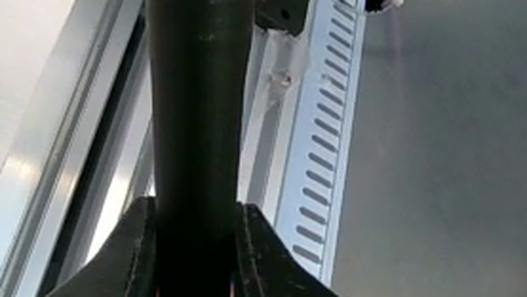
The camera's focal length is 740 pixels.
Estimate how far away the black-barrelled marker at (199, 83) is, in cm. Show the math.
Physical size ≈ 1.4 cm
Opposite edges: (151, 83), (244, 83)
Size in the image = 244 - 151 = 93 px
Depth = focal length · physical size / size in the image = 740 · 1.4 / 93 = 11.1 cm
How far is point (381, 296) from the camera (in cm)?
39.5
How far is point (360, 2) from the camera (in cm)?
48.4
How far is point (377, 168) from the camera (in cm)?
43.1
